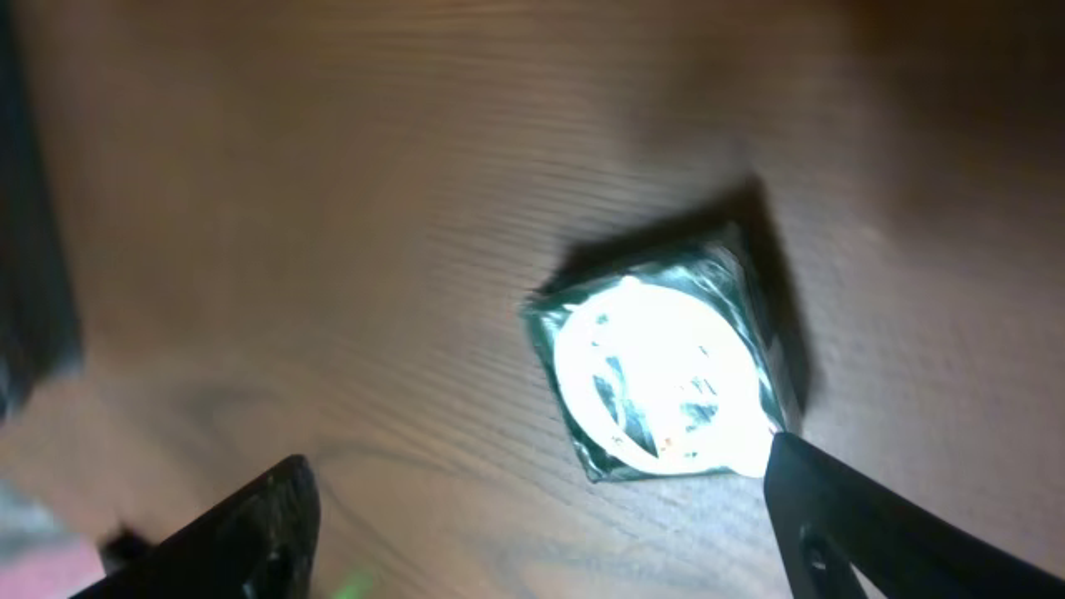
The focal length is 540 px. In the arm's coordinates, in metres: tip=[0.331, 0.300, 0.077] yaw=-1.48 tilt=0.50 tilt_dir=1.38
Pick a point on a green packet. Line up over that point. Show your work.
Green packet: pixel (656, 343)
Spot straight below the gripper: (631, 371)
Error right in the picture ≈ 0.007 m
Error up in the picture ≈ 0.008 m
Picture right, in the arm's axes = (cos(yaw), sin(yaw)) = (cos(-1.48), sin(-1.48)) = (0.091, -0.996)
Picture up, in the arm's axes = (-sin(yaw), cos(yaw)) = (0.996, 0.091)
Move = error right × picture right + error up × picture up = 0.007 × (0.091, -0.996) + 0.008 × (0.996, 0.091) = (0.009, -0.006) m
Target = tip + move = (0.331, 0.300) + (0.009, -0.006) = (0.340, 0.294) m
Distance to move = √(0.009² + (-0.006)²) = 0.011 m
Lined up already (within 0.02 m)? 0.011 < 0.02, so yes
